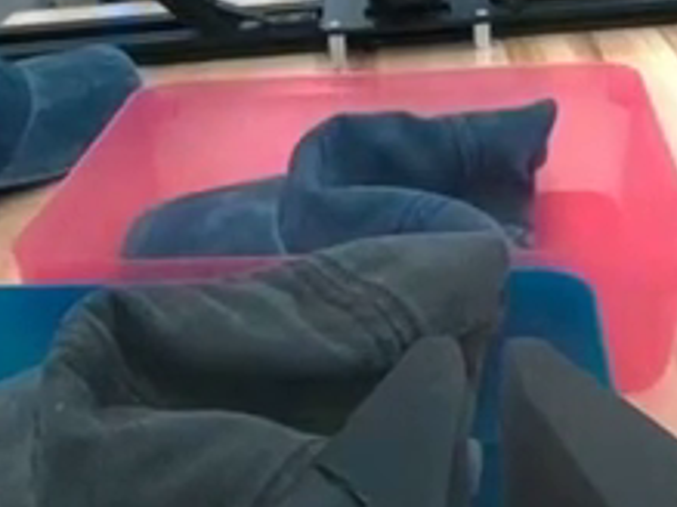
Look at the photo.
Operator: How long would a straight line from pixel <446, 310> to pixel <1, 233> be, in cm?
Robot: 33.9 cm.
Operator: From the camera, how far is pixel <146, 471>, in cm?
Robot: 23.0 cm.
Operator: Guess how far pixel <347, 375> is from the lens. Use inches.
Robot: 11.0 in.
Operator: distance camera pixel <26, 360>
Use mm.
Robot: 369 mm.
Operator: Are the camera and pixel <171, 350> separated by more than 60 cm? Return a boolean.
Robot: False
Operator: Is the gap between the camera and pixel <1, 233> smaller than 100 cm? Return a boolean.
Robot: True
